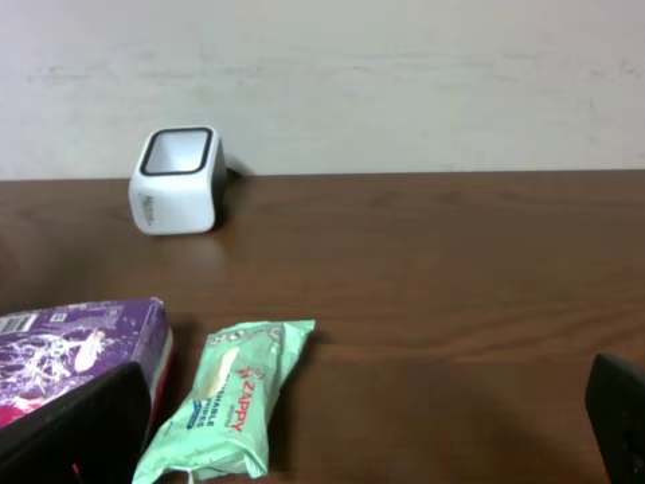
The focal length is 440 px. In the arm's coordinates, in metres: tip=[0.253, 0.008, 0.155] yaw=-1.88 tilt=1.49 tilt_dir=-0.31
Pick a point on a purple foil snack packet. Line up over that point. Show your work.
Purple foil snack packet: pixel (19, 356)
Spot straight below the gripper: below the picture
Offset right in the picture ≈ -0.201 m
Offset up in the picture ≈ 0.116 m
Picture right, in the arm's axes = (cos(yaw), sin(yaw)) = (cos(-1.88), sin(-1.88)) = (-0.304, -0.953)
Picture up, in the arm's axes = (-sin(yaw), cos(yaw)) = (0.953, -0.304)
Move = offset right · picture right + offset up · picture up = -0.201 · (-0.304, -0.953) + 0.116 · (0.953, -0.304) = (0.172, 0.156) m
Goal = tip + move = (0.253, 0.008) + (0.172, 0.156) = (0.425, 0.164) m
Distance to move = √(0.172² + 0.156²) = 0.232 m
Lined up to begin with (within 0.02 m)? 0.232 ≥ 0.02, so no
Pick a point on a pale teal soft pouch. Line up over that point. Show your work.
Pale teal soft pouch: pixel (210, 442)
Spot straight below the gripper: below the picture
Offset right in the picture ≈ -0.083 m
Offset up in the picture ≈ 0.078 m
Picture right, in the arm's axes = (cos(yaw), sin(yaw)) = (cos(-1.88), sin(-1.88)) = (-0.304, -0.953)
Picture up, in the arm's axes = (-sin(yaw), cos(yaw)) = (0.953, -0.304)
Move = offset right · picture right + offset up · picture up = -0.083 · (-0.304, -0.953) + 0.078 · (0.953, -0.304) = (0.100, 0.055) m
Goal = tip + move = (0.253, 0.008) + (0.100, 0.055) = (0.353, 0.063) m
Distance to move = √(0.100² + 0.055²) = 0.114 m
Lined up to begin with (within 0.02 m)? 0.114 ≥ 0.02, so no
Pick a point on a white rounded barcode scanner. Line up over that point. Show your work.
White rounded barcode scanner: pixel (180, 168)
Spot straight below the gripper: below the picture
Offset right in the picture ≈ -0.200 m
Offset up in the picture ≈ 0.382 m
Picture right, in the arm's axes = (cos(yaw), sin(yaw)) = (cos(-1.88), sin(-1.88)) = (-0.304, -0.953)
Picture up, in the arm's axes = (-sin(yaw), cos(yaw)) = (0.953, -0.304)
Move = offset right · picture right + offset up · picture up = -0.200 · (-0.304, -0.953) + 0.382 · (0.953, -0.304) = (0.425, 0.074) m
Goal = tip + move = (0.253, 0.008) + (0.425, 0.074) = (0.678, 0.082) m
Distance to move = √(0.425² + 0.074²) = 0.431 m
Lined up to begin with (within 0.02 m)? 0.431 ≥ 0.02, so no
